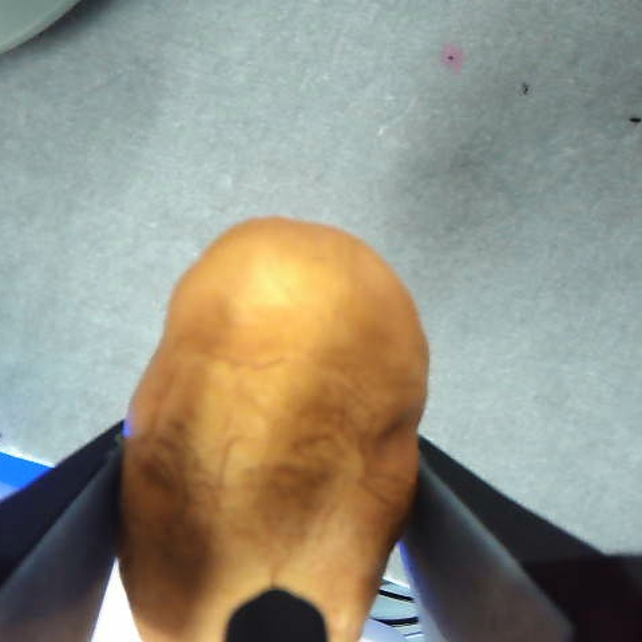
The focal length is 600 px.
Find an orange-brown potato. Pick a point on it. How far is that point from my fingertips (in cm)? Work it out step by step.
Where the fingertips would meet: pixel (268, 435), depth: about 13.4 cm
Orange-brown potato: pixel (277, 348), depth: about 8.9 cm
Ahead = object depth - fingertip depth = 8.9 - 13.4 = -4.5 cm
Right of the fingertips: about 0.1 cm
Down from the fingertips: about -2.2 cm
Straight-line distance = sqrt(ahead^2 + right^2 + down^2) = sqrt((-4.5)^2 + 0.1^2 + (-2.2)^2) = 5.0 cm
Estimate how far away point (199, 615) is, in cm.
8.9
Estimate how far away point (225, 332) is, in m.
0.090
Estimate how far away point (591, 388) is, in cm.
30.0
